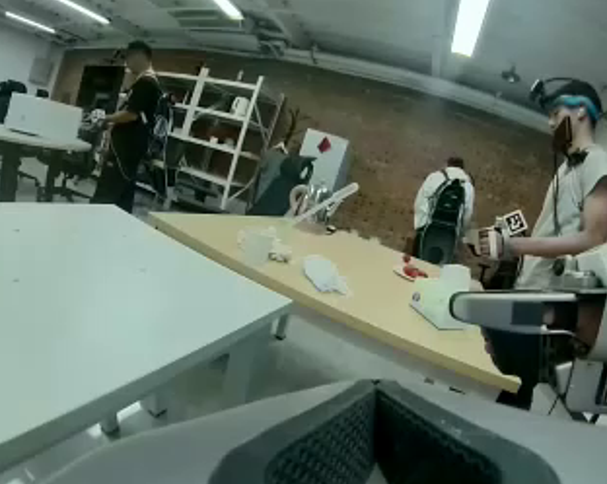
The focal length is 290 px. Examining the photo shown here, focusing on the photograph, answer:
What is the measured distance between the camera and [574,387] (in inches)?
5.87

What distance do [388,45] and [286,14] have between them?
133.1 cm

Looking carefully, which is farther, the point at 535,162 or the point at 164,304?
the point at 535,162

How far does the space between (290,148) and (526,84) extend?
10.282ft

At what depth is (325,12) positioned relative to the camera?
2.957 m

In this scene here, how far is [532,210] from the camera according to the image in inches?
118.78

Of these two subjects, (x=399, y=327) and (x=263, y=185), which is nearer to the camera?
(x=399, y=327)

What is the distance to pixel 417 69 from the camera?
3479 mm

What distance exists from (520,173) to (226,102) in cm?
413.3

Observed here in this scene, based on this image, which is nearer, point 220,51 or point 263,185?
point 263,185

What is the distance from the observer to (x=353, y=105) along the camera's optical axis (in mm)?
3800

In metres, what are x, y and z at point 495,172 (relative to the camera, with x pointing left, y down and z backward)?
(-2.413, -0.919, -3.186)

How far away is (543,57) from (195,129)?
4.543 metres

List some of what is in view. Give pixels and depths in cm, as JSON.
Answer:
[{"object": "wooden table", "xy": [323, 302], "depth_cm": 57.3}]

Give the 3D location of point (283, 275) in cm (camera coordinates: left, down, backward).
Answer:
(4.6, 7.3, -65.6)

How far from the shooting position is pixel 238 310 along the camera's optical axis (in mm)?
444

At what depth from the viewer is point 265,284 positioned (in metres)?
0.633

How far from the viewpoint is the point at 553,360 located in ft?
0.528
